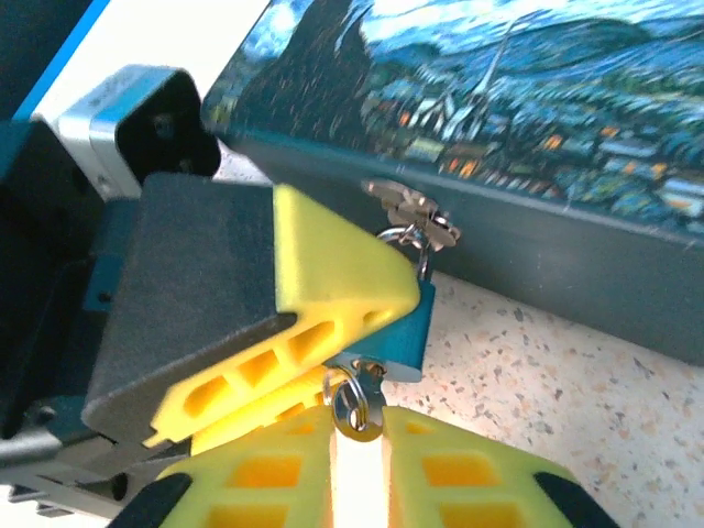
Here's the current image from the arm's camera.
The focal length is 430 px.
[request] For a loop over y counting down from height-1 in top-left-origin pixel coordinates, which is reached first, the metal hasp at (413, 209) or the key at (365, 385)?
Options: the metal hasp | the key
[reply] the key
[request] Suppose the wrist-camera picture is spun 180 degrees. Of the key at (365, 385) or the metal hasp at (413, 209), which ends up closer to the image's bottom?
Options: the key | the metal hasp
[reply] the metal hasp
